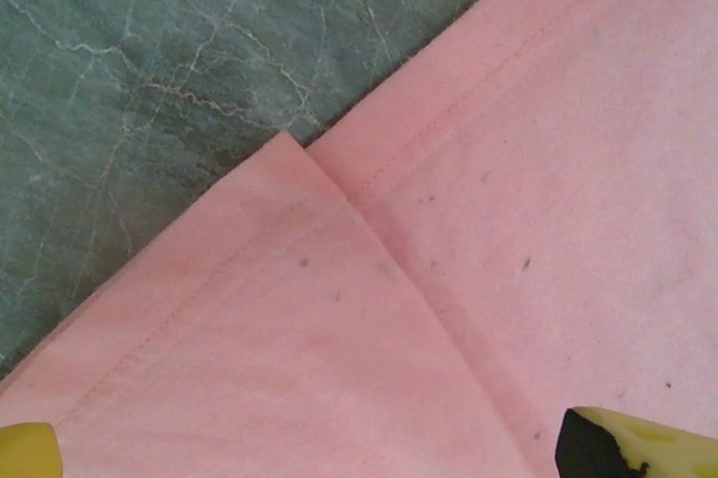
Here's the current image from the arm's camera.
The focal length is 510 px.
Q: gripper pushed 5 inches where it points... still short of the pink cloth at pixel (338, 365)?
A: no
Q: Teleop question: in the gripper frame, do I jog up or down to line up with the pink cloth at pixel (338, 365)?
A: down
